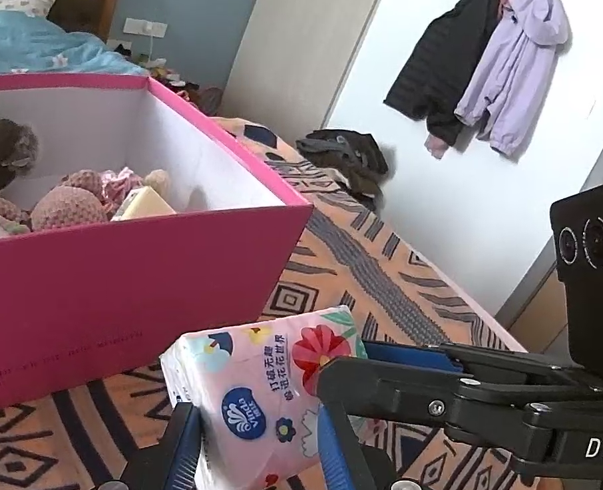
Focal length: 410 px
**What's the distance between point (460, 6) and point (10, 41), in millimeters? Number only.**
1702

**is point (347, 360) further away than 300 millimeters from cam**
no

**Pick the farther one: point (211, 126) or point (482, 166).**
point (482, 166)

**How far apart, point to point, are point (347, 360) and point (527, 142), in millimeters? Number only.**
1479

**Who is nearer to the camera, point (527, 142) or point (48, 430)?**
point (48, 430)

**farther from camera: point (460, 6) than point (10, 41)?**
yes

